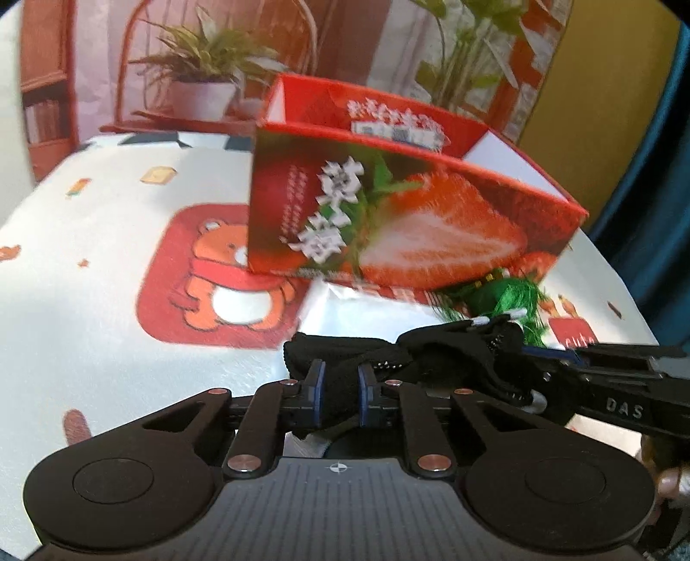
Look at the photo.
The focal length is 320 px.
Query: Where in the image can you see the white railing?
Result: white railing not visible
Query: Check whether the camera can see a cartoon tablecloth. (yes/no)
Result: yes
